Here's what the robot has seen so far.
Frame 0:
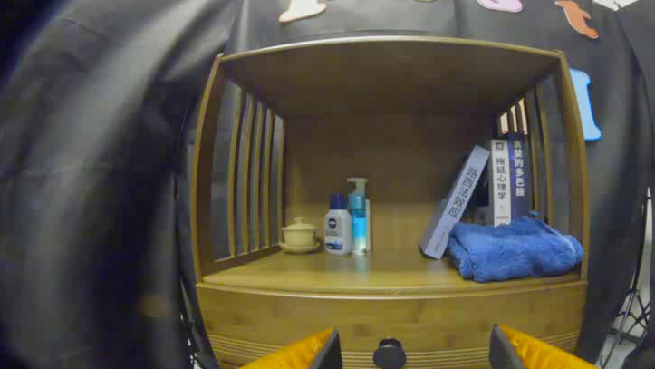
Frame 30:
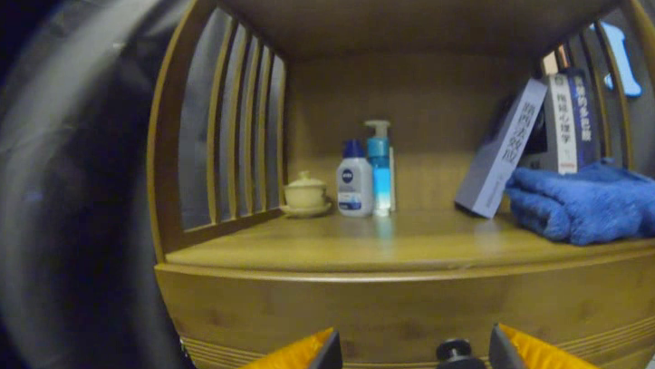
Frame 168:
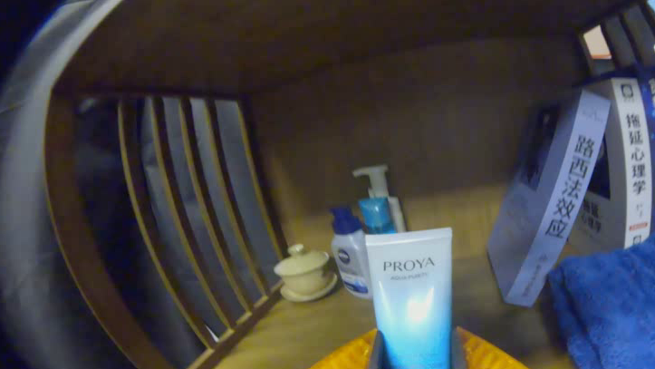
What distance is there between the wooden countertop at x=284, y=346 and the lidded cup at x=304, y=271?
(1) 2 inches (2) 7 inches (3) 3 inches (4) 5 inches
4
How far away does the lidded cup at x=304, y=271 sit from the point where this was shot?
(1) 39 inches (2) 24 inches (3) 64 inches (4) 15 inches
4
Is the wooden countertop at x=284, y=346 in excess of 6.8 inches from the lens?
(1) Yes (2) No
1
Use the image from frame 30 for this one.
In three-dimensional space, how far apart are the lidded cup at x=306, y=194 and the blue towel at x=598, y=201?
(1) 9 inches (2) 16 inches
2
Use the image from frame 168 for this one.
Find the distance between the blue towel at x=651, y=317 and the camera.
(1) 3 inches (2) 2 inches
1
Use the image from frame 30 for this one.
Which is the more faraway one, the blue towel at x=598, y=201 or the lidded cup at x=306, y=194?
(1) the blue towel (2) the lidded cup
2
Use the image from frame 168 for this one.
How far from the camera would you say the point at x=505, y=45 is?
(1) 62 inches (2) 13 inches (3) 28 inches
2
